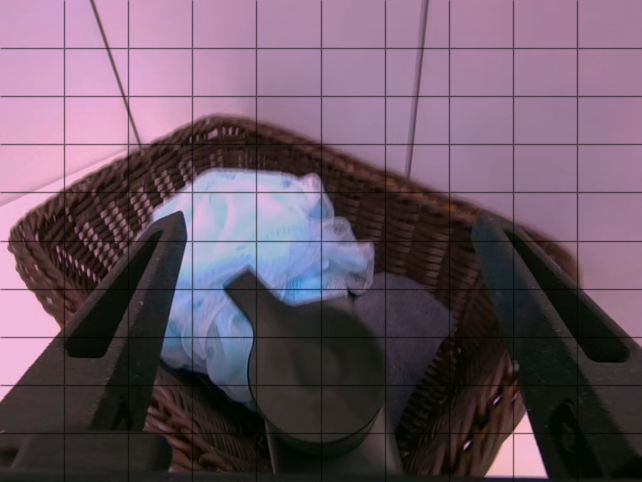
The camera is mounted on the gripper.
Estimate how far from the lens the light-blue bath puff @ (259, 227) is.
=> 230 mm
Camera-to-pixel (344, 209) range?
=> 301 mm
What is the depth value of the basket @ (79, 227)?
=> 294 mm
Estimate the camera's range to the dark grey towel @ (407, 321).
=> 242 mm
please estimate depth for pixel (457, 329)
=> 280 mm
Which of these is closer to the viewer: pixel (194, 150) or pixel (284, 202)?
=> pixel (284, 202)
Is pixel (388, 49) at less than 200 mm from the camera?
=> no
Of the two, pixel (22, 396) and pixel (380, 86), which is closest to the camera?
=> pixel (22, 396)
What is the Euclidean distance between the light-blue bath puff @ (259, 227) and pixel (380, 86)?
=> 112 mm
